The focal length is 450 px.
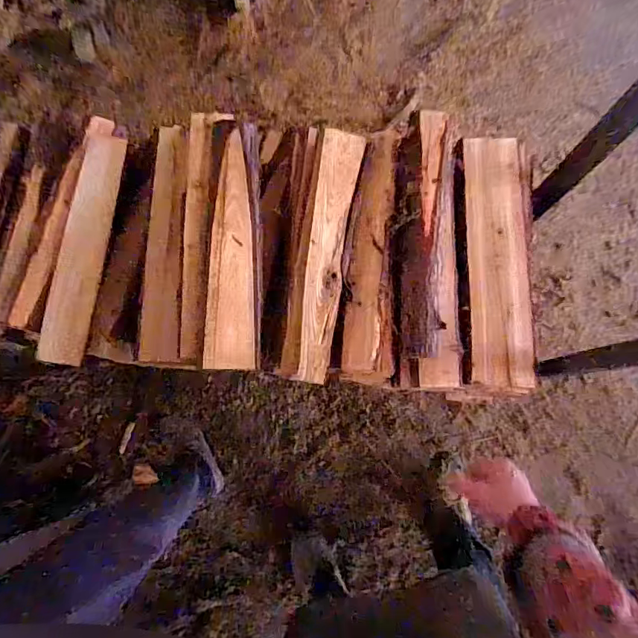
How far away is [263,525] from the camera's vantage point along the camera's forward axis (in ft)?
3.81

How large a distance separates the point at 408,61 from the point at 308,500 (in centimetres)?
133.6

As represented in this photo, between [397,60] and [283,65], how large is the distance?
35.8cm

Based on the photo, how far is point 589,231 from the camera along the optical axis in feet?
4.29

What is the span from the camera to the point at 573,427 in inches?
47.60

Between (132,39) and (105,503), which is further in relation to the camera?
(132,39)

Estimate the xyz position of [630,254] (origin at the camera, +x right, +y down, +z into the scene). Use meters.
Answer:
(0.903, -0.188, 1.312)

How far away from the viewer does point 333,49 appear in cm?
142.9

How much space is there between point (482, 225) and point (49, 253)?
91.4 centimetres

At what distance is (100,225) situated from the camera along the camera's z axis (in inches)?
38.45

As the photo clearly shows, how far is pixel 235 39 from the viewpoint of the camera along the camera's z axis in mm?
1421

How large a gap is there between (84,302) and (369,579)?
0.92 m

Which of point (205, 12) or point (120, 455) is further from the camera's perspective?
point (205, 12)

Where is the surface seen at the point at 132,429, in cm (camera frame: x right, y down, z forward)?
(-49.2, 28.9, 120.0)

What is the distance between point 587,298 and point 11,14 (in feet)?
5.65

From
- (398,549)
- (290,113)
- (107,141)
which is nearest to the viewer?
(107,141)

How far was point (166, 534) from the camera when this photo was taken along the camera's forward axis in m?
1.13

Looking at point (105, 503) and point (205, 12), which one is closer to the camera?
point (105, 503)

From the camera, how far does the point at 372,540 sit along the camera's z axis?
114.5 centimetres

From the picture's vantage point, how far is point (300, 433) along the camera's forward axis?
47.32 inches

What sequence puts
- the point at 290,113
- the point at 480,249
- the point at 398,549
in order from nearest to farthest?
the point at 480,249 < the point at 398,549 < the point at 290,113

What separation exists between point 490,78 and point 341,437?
1.19 m

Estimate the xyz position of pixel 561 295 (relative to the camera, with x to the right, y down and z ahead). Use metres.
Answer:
(0.673, -0.065, 1.258)
